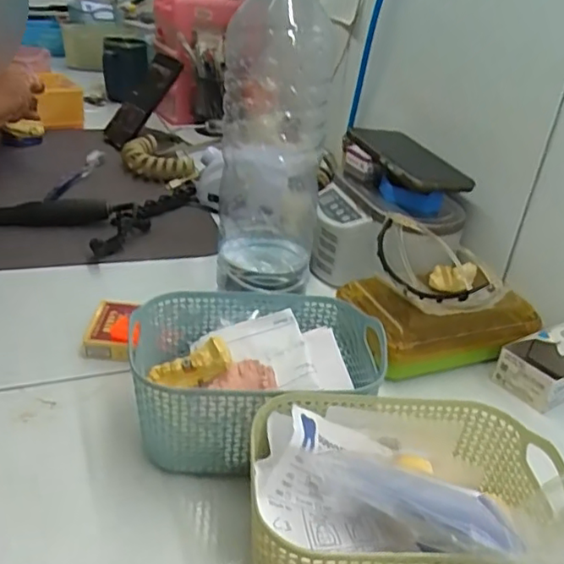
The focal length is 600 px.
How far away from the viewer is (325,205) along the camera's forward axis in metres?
0.670

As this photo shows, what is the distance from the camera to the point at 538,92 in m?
0.830

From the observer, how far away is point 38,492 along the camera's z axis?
15.23 inches

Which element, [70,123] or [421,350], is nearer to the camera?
[421,350]

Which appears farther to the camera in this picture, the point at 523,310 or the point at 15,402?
the point at 523,310

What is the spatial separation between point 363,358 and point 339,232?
200mm

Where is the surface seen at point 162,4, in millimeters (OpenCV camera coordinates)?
(-236, -548, 1223)

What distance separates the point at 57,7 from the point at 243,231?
6.463ft

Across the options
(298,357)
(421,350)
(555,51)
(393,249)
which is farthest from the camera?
(555,51)

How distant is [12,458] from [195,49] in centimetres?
86.9

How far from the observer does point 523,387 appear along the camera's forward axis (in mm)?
519

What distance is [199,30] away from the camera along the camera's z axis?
3.688 feet

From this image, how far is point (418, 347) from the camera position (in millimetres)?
509

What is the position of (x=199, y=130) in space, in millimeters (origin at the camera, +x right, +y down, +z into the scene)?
(-142, -261, 1057)

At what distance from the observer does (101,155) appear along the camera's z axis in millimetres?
921

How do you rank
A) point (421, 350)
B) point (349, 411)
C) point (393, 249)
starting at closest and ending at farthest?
point (349, 411)
point (421, 350)
point (393, 249)

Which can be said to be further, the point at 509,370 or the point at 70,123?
the point at 70,123

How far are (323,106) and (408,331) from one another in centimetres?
20.0

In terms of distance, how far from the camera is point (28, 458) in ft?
1.339

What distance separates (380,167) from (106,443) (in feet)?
1.357

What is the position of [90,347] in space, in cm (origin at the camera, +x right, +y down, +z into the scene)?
(-16.3, 5.6, 51.0)

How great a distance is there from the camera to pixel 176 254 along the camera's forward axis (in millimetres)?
694

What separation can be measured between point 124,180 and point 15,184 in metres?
0.149
